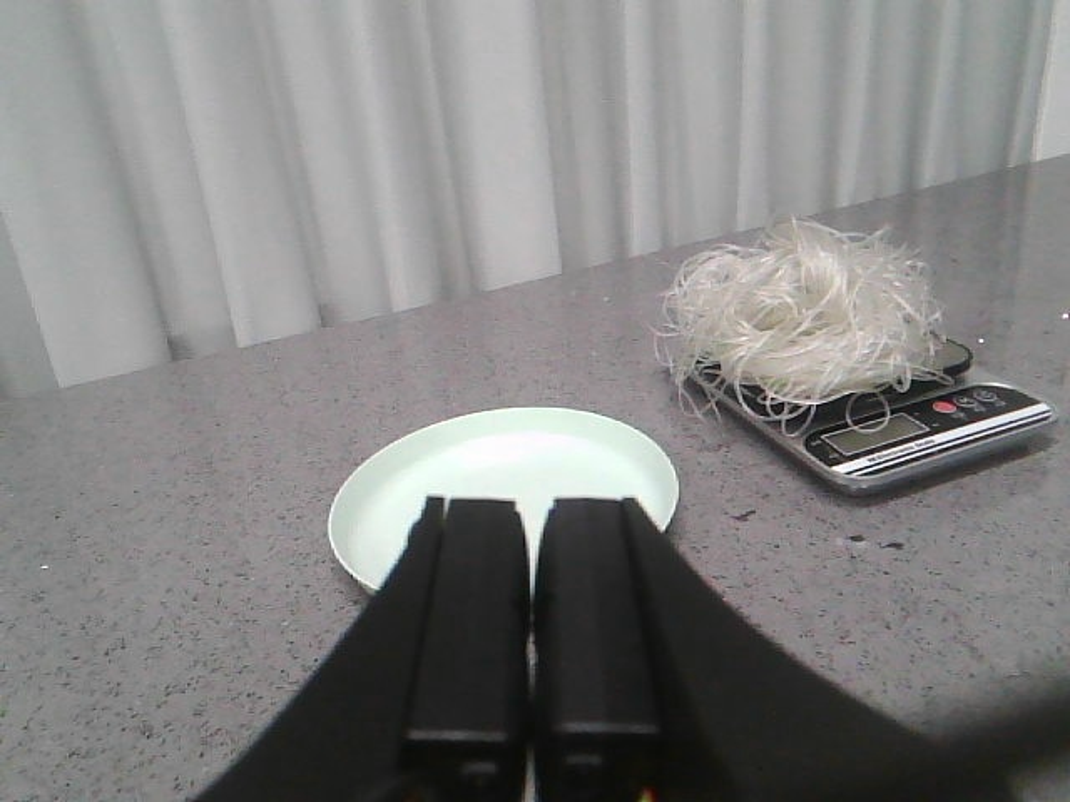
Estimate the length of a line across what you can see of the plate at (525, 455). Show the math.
Real size ≈ 18.4 cm
Edge pixels: (329, 514), (672, 466)
Size in the image = √((672 - 329)² + (514 - 466)²) = 346 px
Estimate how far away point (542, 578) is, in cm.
9.9
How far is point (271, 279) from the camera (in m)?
0.726
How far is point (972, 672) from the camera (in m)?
0.321
